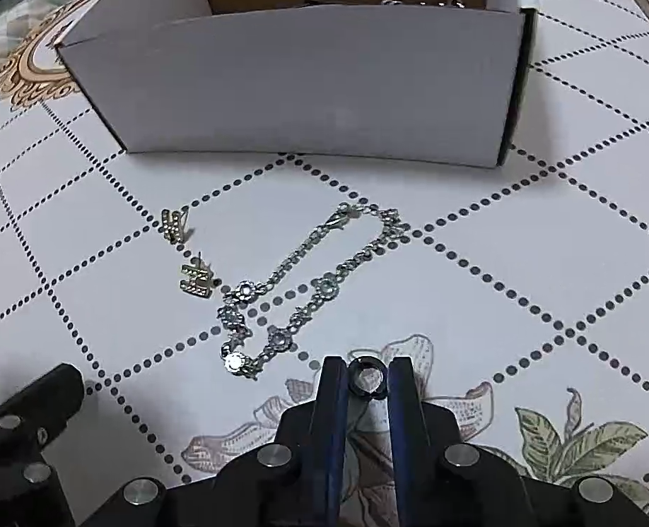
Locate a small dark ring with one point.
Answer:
(368, 378)

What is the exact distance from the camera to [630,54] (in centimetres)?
17.9

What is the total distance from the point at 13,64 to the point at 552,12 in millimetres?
445

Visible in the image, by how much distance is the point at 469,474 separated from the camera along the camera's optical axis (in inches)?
2.70

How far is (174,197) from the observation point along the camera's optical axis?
178 mm

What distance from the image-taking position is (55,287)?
6.69 inches

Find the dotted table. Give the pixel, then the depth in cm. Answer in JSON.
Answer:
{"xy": [582, 260], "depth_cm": 13.4}

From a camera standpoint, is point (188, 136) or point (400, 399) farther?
point (188, 136)

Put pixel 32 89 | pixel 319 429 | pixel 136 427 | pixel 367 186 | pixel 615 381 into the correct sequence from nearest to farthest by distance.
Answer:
pixel 319 429, pixel 615 381, pixel 136 427, pixel 367 186, pixel 32 89

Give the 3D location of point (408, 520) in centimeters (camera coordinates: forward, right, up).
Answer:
(6.4, 1.3, -4.4)

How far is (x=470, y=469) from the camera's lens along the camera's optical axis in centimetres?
7.0

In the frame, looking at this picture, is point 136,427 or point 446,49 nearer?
point 446,49

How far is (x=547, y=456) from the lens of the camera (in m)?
0.108

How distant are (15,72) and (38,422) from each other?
13.85 inches

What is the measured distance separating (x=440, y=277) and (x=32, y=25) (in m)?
0.540

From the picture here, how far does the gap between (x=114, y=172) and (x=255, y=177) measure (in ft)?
0.258

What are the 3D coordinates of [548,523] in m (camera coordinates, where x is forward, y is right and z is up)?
(0.059, 0.038, -0.046)

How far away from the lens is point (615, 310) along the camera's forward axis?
0.123m

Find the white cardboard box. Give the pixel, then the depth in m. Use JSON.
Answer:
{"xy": [314, 83], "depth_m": 0.139}

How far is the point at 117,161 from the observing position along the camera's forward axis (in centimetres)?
19.8
